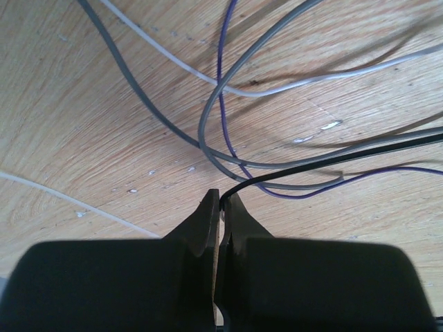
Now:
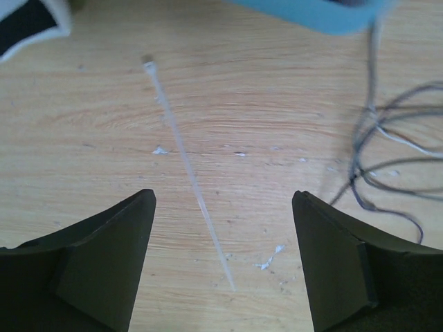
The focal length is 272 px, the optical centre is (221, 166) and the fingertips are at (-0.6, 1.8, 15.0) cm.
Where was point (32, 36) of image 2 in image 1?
out of view
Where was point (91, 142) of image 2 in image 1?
[42, 225]
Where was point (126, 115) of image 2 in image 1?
[31, 202]
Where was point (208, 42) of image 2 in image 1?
out of view
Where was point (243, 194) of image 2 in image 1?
[177, 218]
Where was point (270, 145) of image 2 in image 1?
[145, 172]
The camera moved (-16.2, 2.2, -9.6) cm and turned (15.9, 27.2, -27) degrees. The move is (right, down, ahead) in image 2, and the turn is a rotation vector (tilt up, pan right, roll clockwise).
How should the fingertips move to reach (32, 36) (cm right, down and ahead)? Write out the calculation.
Match in image 1: out of view, so can't triangulate
Depth: about 17.1 cm
Right of the camera: about -12.1 cm
Down from the camera: about -8.3 cm
Offset = (right, down, depth) - fingertips = (-12.1, -8.3, 17.1) - (-0.6, 1.8, 15.0) = (-11.5, -10.1, 2.1) cm
Would closing now pinch that exact spot? no
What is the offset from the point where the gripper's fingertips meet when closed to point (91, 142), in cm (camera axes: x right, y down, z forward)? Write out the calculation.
Match in image 1: (42, 225)
Lens distortion: small
Corrected for the turn = (42, 225) rotated by (-15.9, -27.2, 27) degrees = (-338, 170)
Parallax in x = -338 - 91 = -429 px
Pixels from centre = -338 - 221 = -559 px
Depth = (focal length * move right - pixels from centre * move ahead) / parallax = (272 * (-16.2) - (-559) * (-9.6)) / (-429) = (-4406.4 - 5366.4) / (-429) = -9772.8 / (-429) = 22.8 cm
Right of the camera = (x - centre x) * depth / focal length = (91 - 221) * 22.8 / 272 = -10.9 cm
Down from the camera = (y - centre y) * depth / focal length = (142 - 166) * 22.8 / 272 = -2.0 cm
Offset = (right, down, depth) - fingertips = (-10.9, -2.0, 22.8) - (-0.6, 1.8, 15.0) = (-10.3, -3.8, 7.8) cm
Would closing now pinch that exact spot? no
